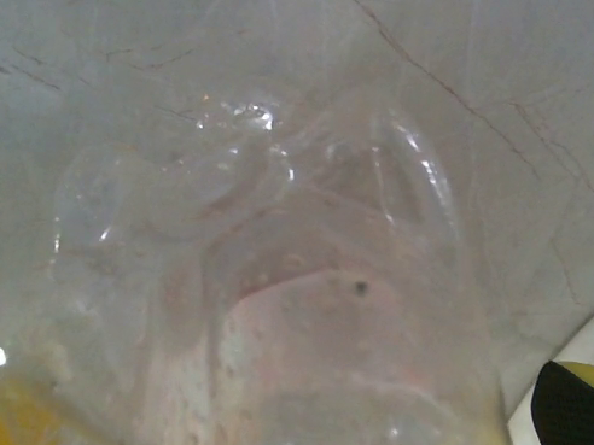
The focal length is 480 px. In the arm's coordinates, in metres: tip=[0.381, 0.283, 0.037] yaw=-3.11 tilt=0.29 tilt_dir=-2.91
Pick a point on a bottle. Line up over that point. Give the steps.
Bottle: pixel (274, 320)
Spot straight below the gripper: (282, 348)
Gap right in the picture ≈ -0.001 m
Gap up in the picture ≈ 0.007 m
Picture right, in the arm's axes = (cos(yaw), sin(yaw)) = (cos(-3.11), sin(-3.11)) = (-1.000, -0.032)
Picture up, in the arm's axes = (-sin(yaw), cos(yaw)) = (0.032, -1.000)
Move = gap right × picture right + gap up × picture up = -0.001 × (-1.000, -0.032) + 0.007 × (0.032, -1.000) = (0.001, -0.007) m
Goal = tip + move = (0.381, 0.283) + (0.001, -0.007) = (0.382, 0.276) m
Length of the move = √(0.001² + (-0.007)²) = 0.007 m
Lined up before the move (within 0.02 m)? 0.007 < 0.02, so yes
